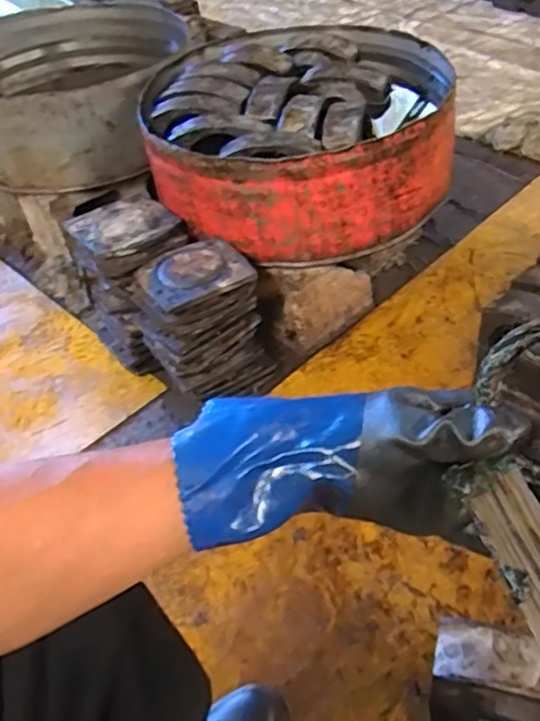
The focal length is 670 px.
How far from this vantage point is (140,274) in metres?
1.098

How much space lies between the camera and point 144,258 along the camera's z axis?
1.105 m

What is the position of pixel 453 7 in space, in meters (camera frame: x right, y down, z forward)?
(0.669, -1.286, 2.384)

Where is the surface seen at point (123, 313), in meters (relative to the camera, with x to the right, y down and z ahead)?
(-0.258, -0.084, 1.211)

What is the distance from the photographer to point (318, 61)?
126.8 cm

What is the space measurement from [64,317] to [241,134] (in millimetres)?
562

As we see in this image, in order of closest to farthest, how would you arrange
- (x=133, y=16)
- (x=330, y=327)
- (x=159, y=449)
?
(x=159, y=449) < (x=330, y=327) < (x=133, y=16)

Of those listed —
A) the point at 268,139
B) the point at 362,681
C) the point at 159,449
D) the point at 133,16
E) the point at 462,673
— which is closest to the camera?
the point at 159,449

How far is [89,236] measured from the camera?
1.122m

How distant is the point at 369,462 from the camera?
1.282 feet

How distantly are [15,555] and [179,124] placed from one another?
3.017ft

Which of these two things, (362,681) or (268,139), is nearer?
(362,681)

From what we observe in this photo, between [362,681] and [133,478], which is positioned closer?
[133,478]

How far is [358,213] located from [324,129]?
0.494 ft

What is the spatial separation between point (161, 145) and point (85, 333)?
0.450 metres

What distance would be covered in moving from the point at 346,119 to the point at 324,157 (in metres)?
0.136

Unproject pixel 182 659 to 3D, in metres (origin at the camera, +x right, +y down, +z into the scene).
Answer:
(-0.081, 0.280, 0.649)

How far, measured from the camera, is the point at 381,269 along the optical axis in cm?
140.5

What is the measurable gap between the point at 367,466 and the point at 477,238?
1161 millimetres

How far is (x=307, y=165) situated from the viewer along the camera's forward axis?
3.272ft

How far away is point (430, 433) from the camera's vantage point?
37.2 centimetres

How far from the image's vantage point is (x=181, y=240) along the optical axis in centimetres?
113.0

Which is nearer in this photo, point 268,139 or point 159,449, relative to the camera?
point 159,449
